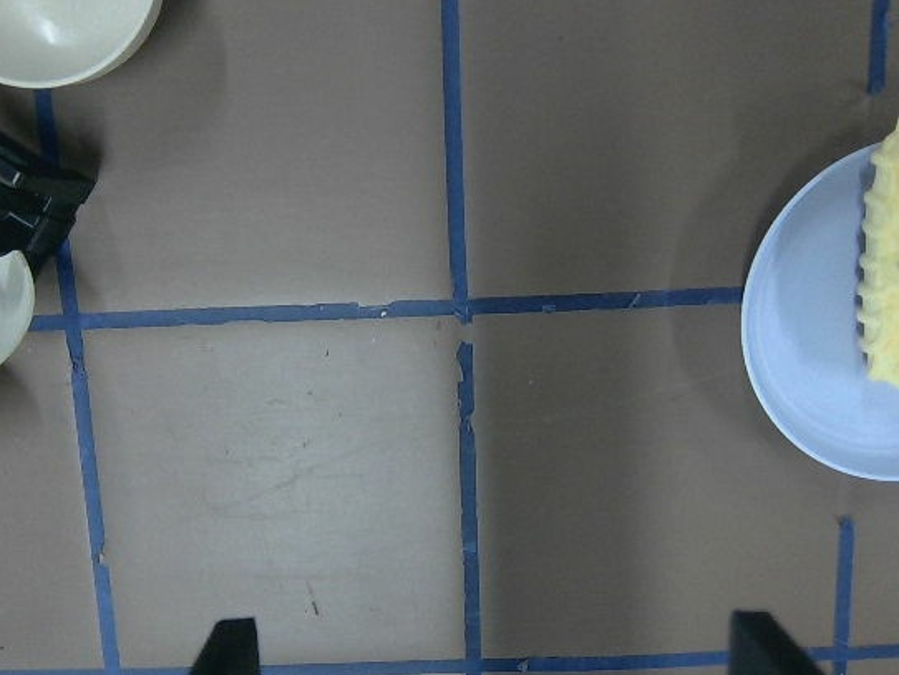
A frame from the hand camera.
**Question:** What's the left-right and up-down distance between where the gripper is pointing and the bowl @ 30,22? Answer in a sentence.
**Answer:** You point straight at the bowl @ 30,22 after moving 242mm left and 216mm up.

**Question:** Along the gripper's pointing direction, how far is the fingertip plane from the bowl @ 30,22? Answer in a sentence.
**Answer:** The forward distance from the fingertips along the gripper's axis to the bowl @ 30,22 is 303mm.

